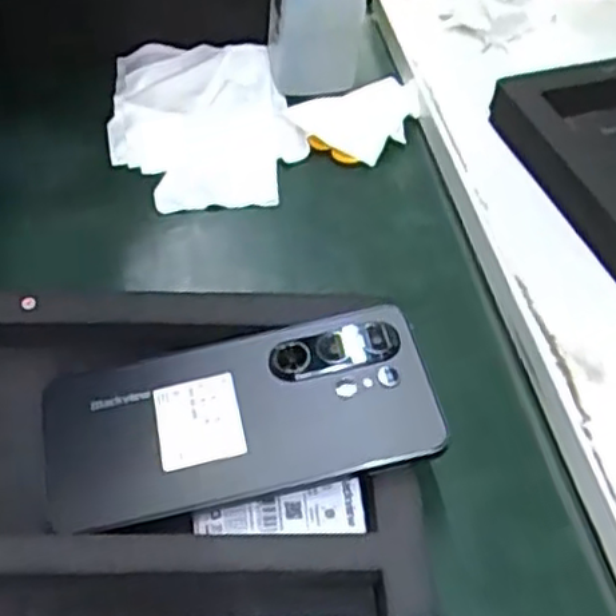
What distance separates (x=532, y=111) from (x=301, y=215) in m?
0.151

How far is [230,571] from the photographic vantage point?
33.3 centimetres

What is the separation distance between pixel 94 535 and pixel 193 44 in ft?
1.151

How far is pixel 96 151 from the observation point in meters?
0.502

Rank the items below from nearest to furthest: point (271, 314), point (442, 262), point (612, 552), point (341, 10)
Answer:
point (612, 552) → point (271, 314) → point (442, 262) → point (341, 10)

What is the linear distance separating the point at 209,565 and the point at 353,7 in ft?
1.118

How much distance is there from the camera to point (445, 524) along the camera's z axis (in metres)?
0.395

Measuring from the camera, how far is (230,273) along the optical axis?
46.7 cm

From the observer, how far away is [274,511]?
365 mm

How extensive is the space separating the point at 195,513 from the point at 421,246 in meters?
0.202

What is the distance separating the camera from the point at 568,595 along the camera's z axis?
36.2 centimetres

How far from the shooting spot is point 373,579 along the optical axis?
1.108 ft

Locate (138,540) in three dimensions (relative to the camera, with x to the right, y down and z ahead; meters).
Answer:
(-0.067, 0.091, 0.336)

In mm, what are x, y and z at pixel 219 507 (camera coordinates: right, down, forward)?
(-36, 81, 350)

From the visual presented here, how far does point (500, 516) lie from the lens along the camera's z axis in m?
0.389

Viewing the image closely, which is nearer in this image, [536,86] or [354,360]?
[354,360]

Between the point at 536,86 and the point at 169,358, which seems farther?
the point at 536,86

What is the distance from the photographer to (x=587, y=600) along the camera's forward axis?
14.11 inches

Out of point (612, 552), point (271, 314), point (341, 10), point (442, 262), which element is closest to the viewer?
point (612, 552)

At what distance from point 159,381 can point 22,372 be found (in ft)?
0.220

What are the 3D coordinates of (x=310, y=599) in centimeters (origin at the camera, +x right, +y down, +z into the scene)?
(0.1, 11.4, 33.7)

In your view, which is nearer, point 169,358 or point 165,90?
point 169,358

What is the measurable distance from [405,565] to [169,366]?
5.25 inches
